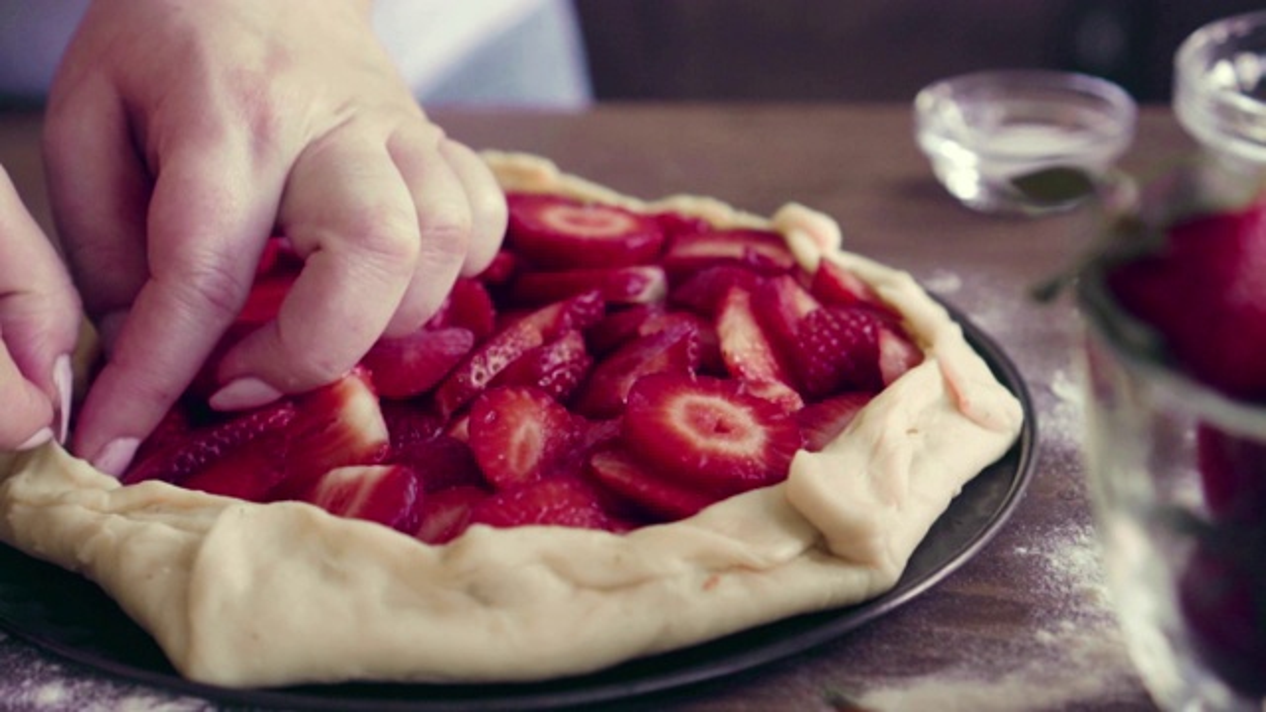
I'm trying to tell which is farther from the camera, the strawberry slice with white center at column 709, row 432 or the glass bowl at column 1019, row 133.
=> The glass bowl
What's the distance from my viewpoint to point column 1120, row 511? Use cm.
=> 41.1 centimetres
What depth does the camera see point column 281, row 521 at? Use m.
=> 0.466 metres
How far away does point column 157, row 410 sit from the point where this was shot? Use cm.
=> 50.6 centimetres
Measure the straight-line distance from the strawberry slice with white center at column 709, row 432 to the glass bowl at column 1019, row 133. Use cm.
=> 30.5 centimetres
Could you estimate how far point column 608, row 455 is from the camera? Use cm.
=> 48.4 centimetres
